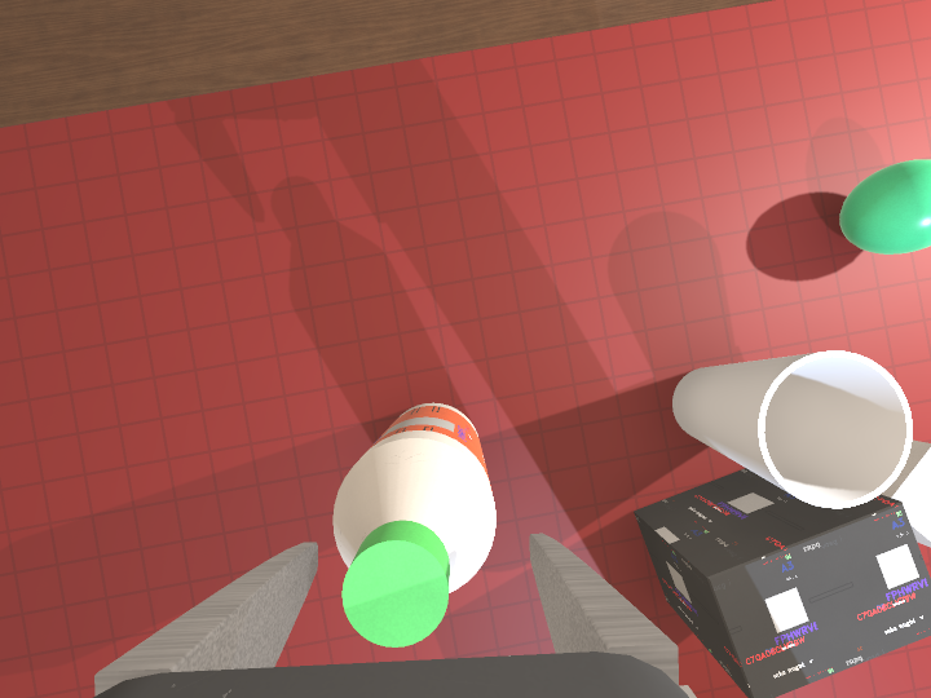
(1) Q: fingertip offset to the ball in gripper frame?
Solution: 27.2 cm to the right; 14.7 cm up; 10.0 cm forward
(2) Q: fingertip offset to the box at pixel (788,579) in gripper frame?
Solution: 17.3 cm to the right; 5.0 cm down; 6.1 cm forward
(3) Q: fingertip offset to pixel (309,95) in gripper frame?
Solution: 9.1 cm to the left; 24.1 cm up; 14.9 cm forward
(4) Q: fingertip offset to the bottle in gripper frame?
Solution: 0.4 cm to the left; 1.2 cm up; 1.1 cm forward
(5) Q: fingertip offset to the cup in gripper frame?
Solution: 21.6 cm to the right; 2.1 cm up; 9.4 cm forward
